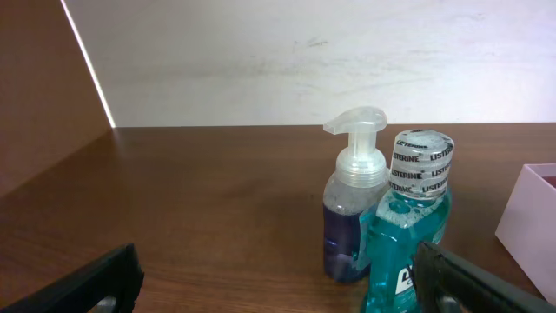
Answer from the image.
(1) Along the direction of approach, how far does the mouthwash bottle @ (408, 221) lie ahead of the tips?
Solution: 0.059m
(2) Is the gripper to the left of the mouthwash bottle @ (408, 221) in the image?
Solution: Yes
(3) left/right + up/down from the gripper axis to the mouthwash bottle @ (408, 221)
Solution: Right by 0.076m; down by 0.032m
